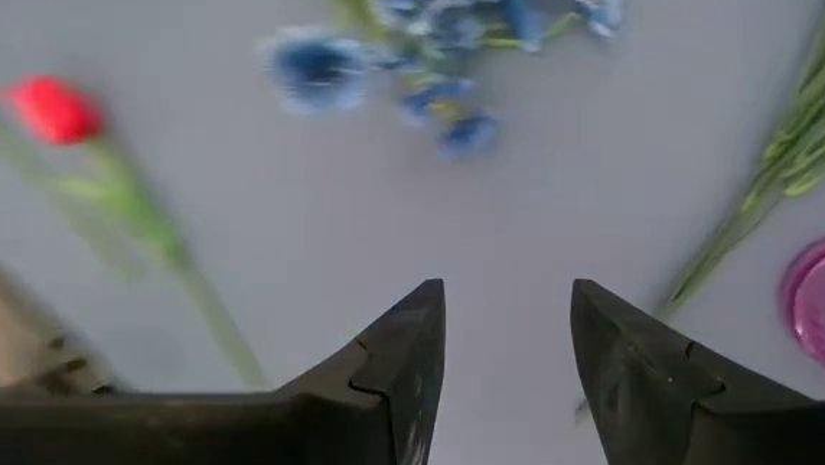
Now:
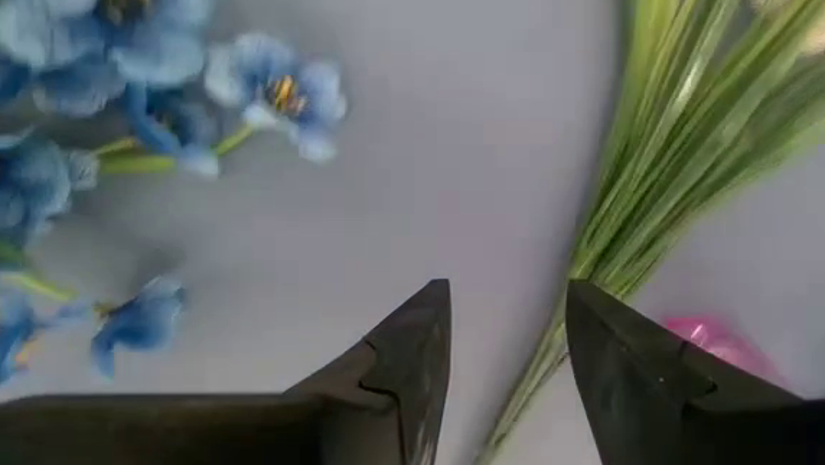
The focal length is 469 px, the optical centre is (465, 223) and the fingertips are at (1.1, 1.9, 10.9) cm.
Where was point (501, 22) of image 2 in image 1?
out of view
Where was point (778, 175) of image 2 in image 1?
out of view
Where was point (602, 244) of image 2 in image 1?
[793, 133]
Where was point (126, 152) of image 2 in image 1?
[501, 30]
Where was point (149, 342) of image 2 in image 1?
[471, 139]
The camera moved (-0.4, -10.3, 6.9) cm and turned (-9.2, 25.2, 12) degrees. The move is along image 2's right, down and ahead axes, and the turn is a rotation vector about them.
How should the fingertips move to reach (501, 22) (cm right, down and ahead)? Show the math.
In image 1: out of view, so can't triangulate
Depth by eye: about 13.7 cm
Right of the camera = (x - centre x) * depth / focal length = (501 - 465) * 13.7 / 469 = 1.1 cm
Down from the camera = (y - centre y) * depth / focal length = (22 - 223) * 13.7 / 469 = -5.9 cm
Offset = (right, down, depth) - fingertips = (1.1, -5.9, 13.7) - (1.1, 1.9, 10.9) = (0.0, -7.8, 2.8) cm
Between the fingers? no
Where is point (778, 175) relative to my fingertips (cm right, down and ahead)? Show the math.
In image 1: out of view, so can't triangulate
Depth by eye: about 17.0 cm
Right of the camera: about 11.5 cm
Down from the camera: about -1.8 cm
Offset = (right, down, depth) - fingertips = (11.5, -1.8, 17.0) - (1.1, 1.9, 10.9) = (10.4, -3.7, 6.1) cm
Between the fingers? no
